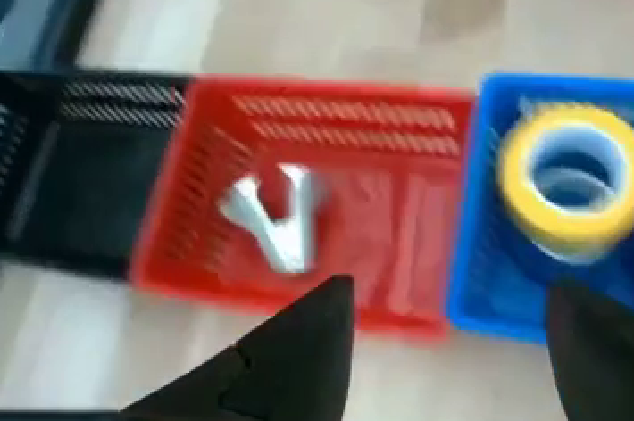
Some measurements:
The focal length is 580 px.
To get my fingers lined up with the red basket at pixel [379, 134], which way and how far do I move sideways (mm)? Answer: 19 millimeters to the left.
Would you say the black basket at pixel [38, 193] is less than 560 millimeters from the gripper's fingertips? Answer: Yes.
After going 380 millimeters forward, am I still short of the red basket at pixel [379, 134]? Answer: No.
